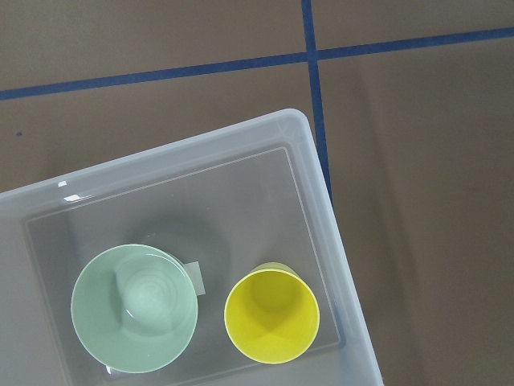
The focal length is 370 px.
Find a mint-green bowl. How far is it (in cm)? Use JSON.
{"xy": [134, 305], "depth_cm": 38.6}
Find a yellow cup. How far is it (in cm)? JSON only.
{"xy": [271, 310], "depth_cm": 37.4}
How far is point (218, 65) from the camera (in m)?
0.385
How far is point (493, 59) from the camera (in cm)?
37.2
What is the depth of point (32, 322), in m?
0.393
